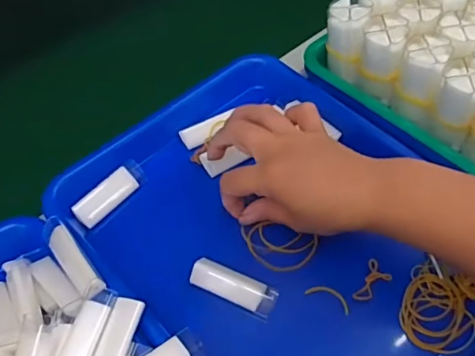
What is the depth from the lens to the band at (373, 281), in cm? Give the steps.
Edges: (353, 300), (383, 271)
Physical size across the view ≈ 3.1 cm
Size in pixels = √((383 − 353)² + (300 − 271)²) = 42 px
Focal length ≈ 490 px
Distance from the camera = focal length × physical size ÷ size in pixels = 490 × 3.1 ÷ 42 = 36.2 cm
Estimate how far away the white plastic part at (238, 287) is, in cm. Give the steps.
Edges: (191, 268), (273, 305)
Physical size across the view ≈ 6.6 cm
Size in pixels = √((273 − 191)² + (305 − 268)²) = 90 px
Distance from the camera = focal length × physical size ÷ size in pixels = 490 × 6.6 ÷ 90 = 35.9 cm
